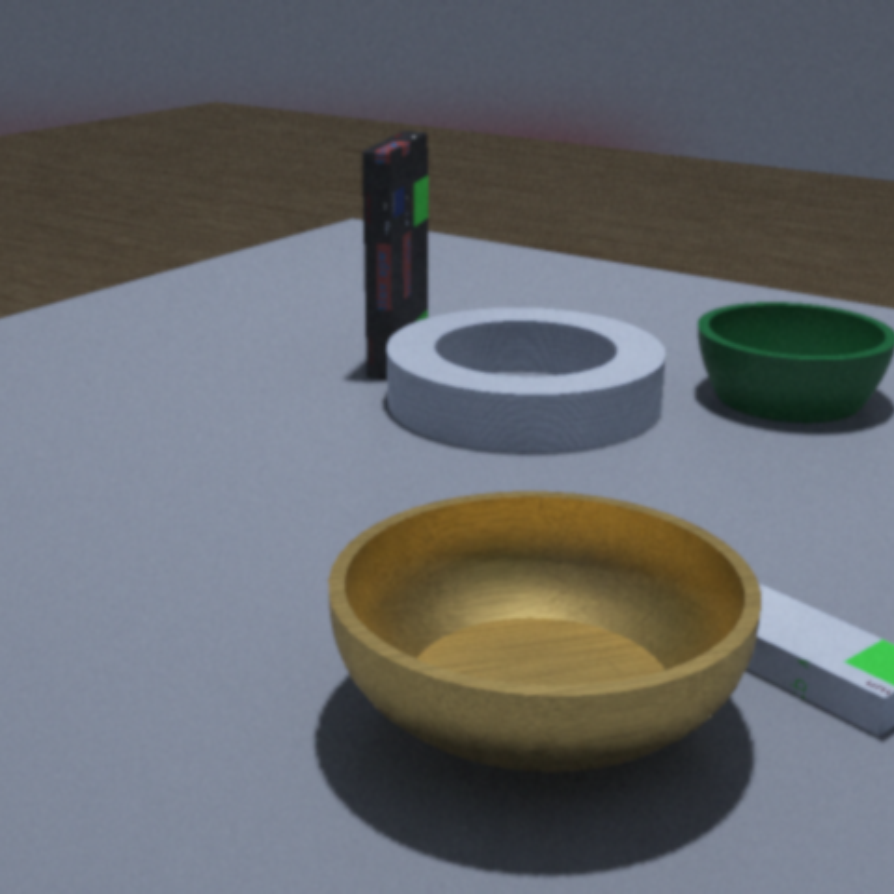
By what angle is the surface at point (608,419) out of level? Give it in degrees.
about 90°
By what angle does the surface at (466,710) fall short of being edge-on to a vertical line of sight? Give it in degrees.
about 5°
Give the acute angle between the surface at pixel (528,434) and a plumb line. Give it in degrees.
about 0°
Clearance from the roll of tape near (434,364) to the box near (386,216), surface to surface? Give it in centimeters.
about 0.4 centimeters
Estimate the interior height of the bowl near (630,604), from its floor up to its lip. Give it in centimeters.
about 3.1 centimeters
